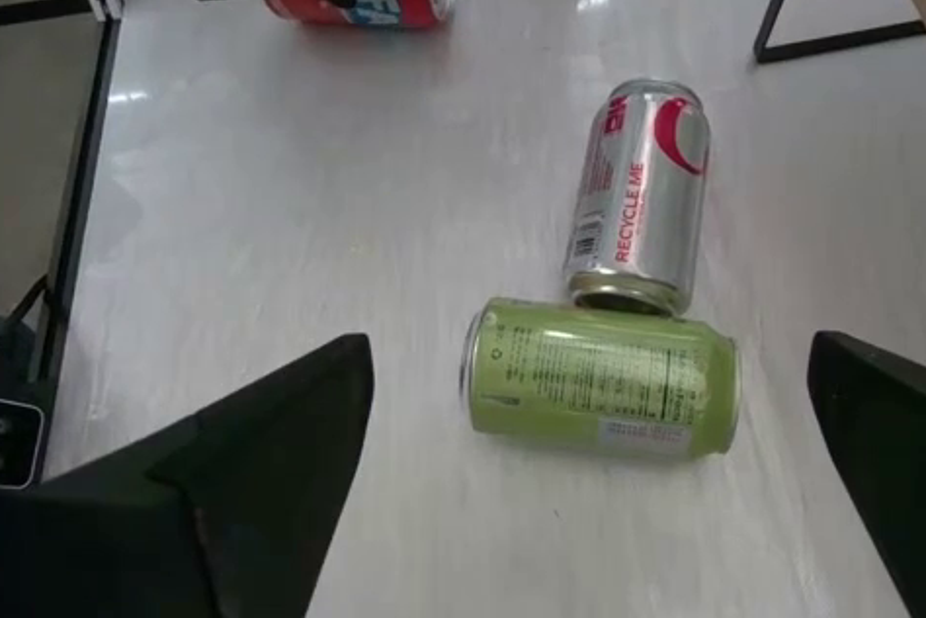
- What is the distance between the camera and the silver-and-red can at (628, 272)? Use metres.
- I'd say 0.292 metres.
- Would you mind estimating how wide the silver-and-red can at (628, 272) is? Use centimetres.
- The silver-and-red can at (628, 272): about 6.0 centimetres.
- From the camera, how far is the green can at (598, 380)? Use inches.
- 10.8 inches.
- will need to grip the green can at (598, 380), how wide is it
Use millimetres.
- 60 millimetres wide.
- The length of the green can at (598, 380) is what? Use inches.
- 4.8 inches or so.
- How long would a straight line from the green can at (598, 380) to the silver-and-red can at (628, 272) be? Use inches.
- I'd say 2.0 inches.
